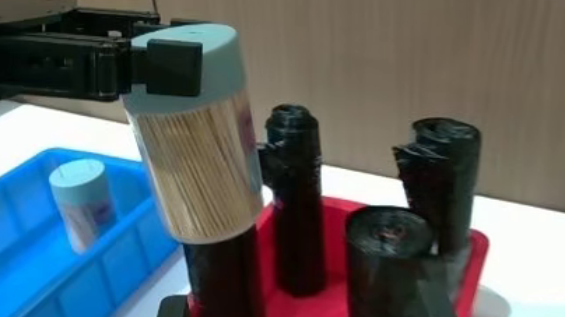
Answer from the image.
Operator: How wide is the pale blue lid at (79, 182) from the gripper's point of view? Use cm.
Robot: about 4.8 centimeters
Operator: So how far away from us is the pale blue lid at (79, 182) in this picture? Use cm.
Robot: about 49.1 centimeters
